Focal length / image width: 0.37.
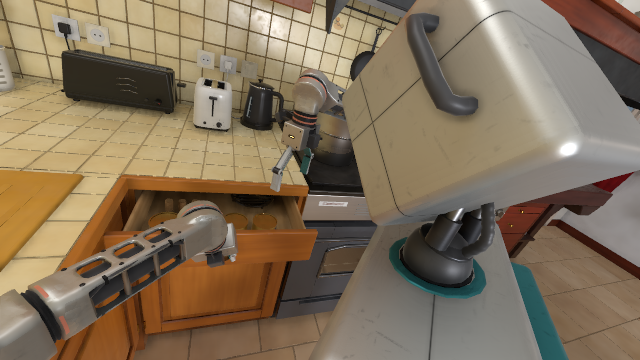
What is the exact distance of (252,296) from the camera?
3.872 ft

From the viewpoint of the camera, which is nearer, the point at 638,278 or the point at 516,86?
the point at 516,86

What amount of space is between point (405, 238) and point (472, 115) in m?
0.200

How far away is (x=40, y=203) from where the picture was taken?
1.844ft

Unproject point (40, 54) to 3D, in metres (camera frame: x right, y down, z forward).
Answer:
(-1.244, -0.558, 1.116)

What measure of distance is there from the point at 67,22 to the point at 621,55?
9.384 ft

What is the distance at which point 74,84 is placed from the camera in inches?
40.92

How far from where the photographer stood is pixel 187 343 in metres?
1.203

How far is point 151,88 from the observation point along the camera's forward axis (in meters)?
1.126

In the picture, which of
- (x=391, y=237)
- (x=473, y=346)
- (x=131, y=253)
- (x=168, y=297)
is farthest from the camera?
(x=168, y=297)

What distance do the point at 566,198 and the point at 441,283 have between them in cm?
249.0

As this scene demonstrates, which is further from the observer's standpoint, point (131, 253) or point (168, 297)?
point (168, 297)

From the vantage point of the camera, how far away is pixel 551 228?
11.511 ft

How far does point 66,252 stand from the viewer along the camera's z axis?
0.490 metres

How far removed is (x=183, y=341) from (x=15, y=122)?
1095 millimetres

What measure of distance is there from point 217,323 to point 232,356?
174 millimetres

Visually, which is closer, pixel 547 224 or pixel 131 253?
pixel 131 253

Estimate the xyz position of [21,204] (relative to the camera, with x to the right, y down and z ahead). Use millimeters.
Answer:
(-649, 53, 545)

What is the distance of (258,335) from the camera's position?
131.5cm

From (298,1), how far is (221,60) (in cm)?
53.9

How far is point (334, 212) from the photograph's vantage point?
1071 millimetres

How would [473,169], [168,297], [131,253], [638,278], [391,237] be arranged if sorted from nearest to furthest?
1. [473,169]
2. [391,237]
3. [131,253]
4. [168,297]
5. [638,278]

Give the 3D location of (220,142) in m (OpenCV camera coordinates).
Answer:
(-0.433, -0.163, 1.092)
